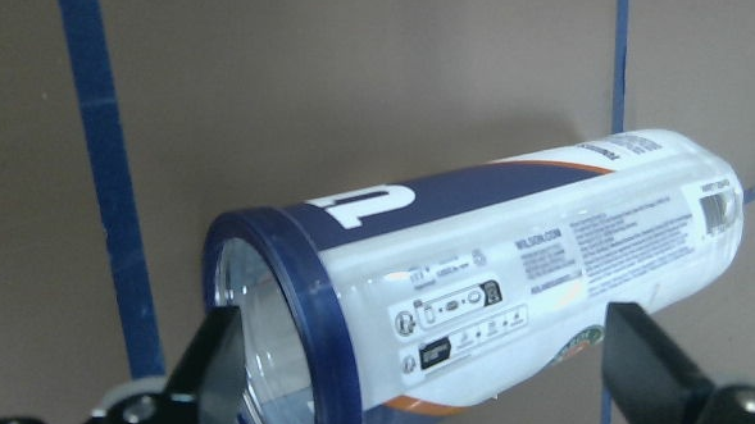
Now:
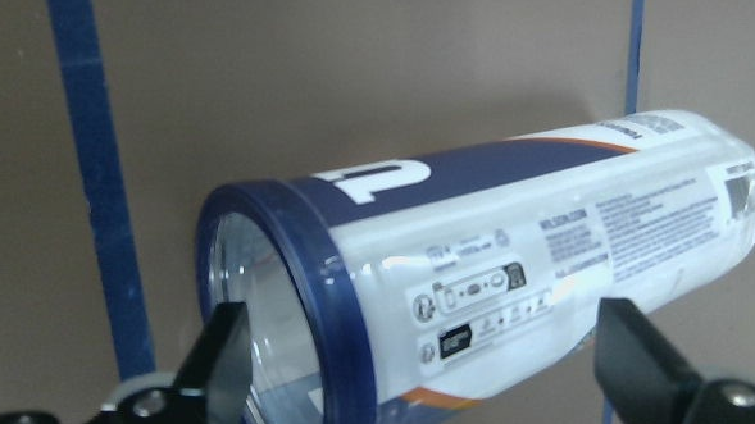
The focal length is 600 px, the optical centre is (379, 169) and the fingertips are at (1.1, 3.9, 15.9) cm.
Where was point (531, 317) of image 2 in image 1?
[507, 330]
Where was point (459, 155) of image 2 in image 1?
[443, 179]
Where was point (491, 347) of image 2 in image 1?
[470, 359]
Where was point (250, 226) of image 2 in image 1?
[251, 249]
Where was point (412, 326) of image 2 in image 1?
[395, 339]
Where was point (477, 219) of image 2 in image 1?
[456, 241]
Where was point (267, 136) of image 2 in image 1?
[267, 166]
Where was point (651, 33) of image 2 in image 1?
[637, 54]
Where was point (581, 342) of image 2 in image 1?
[560, 354]
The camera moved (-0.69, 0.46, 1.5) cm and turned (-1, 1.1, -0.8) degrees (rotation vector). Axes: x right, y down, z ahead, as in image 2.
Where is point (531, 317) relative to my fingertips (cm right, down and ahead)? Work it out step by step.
In image 1: (507, 330)
Lens distortion: small
With the camera's turn undone = (507, 330) rotated by (1, -1.1, 0.8) degrees = (492, 320)
Disparity in x = 492 - 531 = -39 px
Pixels from centre = 492 - 379 = 113 px
Depth = (focal length * move right - pixels from centre * move ahead) / disparity = (600 * (-0.69) - 113 * 1.5) / (-39) = (-414 - 169.5) / (-39) = -583.5 / (-39) = 15.0 cm
Right of the camera = (x - centre x) * depth / focal length = (531 - 379) * 15.0 / 600 = 3.8 cm
Down from the camera = (y - centre y) * depth / focal length = (317 - 169) * 15.0 / 600 = 3.7 cm
From the fingertips = (right, down, depth) - fingertips = (3.8, 3.7, 15.0) - (1.1, 3.9, 15.9) = (2.7, -0.2, -0.9) cm
Between the fingers? maybe
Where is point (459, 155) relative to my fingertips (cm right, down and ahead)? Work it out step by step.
In image 1: (443, 179)
Lens distortion: small
With the camera's turn undone = (443, 179) rotated by (1, -1.1, 0.8) degrees = (431, 169)
Disparity in x = 431 - 459 = -28 px
Pixels from centre = 431 - 379 = 52 px
Depth = (focal length * move right - pixels from centre * move ahead) / disparity = (600 * (-0.69) - 52 * 1.5) / (-28) = (-414 - 78) / (-28) = -492 / (-28) = 17.6 cm
Right of the camera = (x - centre x) * depth / focal length = (459 - 379) * 17.6 / 600 = 2.3 cm
Down from the camera = (y - centre y) * depth / focal length = (155 - 169) * 17.6 / 600 = -0.4 cm
From the fingertips = (right, down, depth) - fingertips = (2.3, -0.4, 17.6) - (1.1, 3.9, 15.9) = (1.2, -4.3, 1.7) cm
Between the fingers? no
